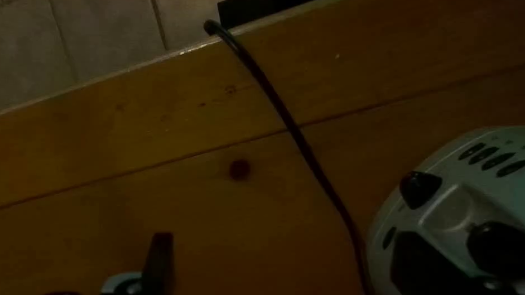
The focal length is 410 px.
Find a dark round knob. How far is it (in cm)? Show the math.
Position in the image: (420, 189)
Endpoints: (404, 200), (430, 174)
Apparent span = √((430 - 404)² + (200 - 174)²) = 37 px
Real span ≈ 2.1 cm
Depth = focal length · real span / apparent span = 410 · 2.1 / 37 = 23.3 cm
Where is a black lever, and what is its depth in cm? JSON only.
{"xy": [501, 250], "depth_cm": 17.3}
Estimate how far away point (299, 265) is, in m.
0.351
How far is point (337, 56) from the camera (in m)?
0.308
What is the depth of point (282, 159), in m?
0.334
